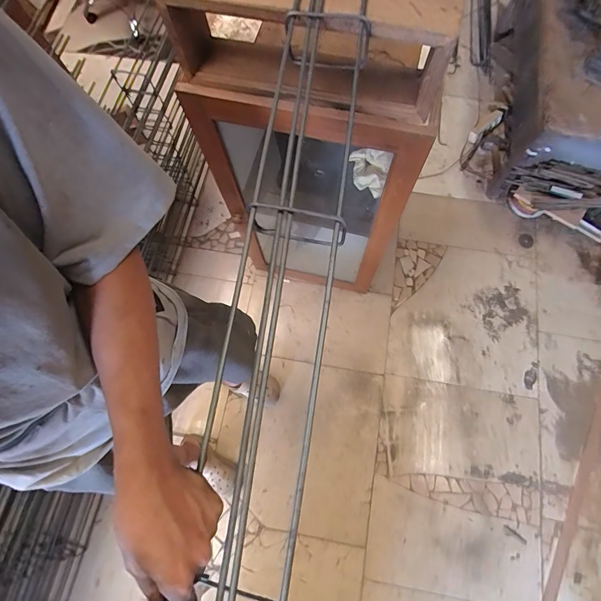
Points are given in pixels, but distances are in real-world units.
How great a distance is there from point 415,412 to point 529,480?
0.481 metres

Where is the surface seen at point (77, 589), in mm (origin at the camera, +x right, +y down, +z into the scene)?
(-788, 1024, 1203)

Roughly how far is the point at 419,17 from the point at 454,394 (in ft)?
4.054

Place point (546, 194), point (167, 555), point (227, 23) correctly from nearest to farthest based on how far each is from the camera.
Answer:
1. point (167, 555)
2. point (227, 23)
3. point (546, 194)

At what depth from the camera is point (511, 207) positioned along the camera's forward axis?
155.4cm

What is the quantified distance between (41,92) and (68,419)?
317 millimetres

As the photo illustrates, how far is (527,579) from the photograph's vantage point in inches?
46.37

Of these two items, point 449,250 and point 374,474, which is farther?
point 449,250

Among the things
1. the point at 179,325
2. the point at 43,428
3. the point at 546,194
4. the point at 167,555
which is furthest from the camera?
the point at 546,194

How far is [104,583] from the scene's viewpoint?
122.7 centimetres

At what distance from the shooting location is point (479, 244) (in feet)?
5.068

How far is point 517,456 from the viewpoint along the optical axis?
1288mm

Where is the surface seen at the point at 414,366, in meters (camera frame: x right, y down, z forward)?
(0.472, 0.272, 1.382)

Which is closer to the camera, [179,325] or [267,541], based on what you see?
[179,325]

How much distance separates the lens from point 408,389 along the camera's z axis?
1.353 m

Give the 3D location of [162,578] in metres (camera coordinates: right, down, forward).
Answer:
(-0.107, 0.216, 0.262)

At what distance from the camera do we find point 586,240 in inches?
58.96

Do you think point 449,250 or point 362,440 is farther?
point 449,250

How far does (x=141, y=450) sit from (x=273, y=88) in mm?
607

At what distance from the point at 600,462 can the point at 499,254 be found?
89.7 cm

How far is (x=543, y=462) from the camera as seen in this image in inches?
50.45

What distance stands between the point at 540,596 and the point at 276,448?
1.054 m

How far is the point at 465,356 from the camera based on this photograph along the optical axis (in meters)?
1.396
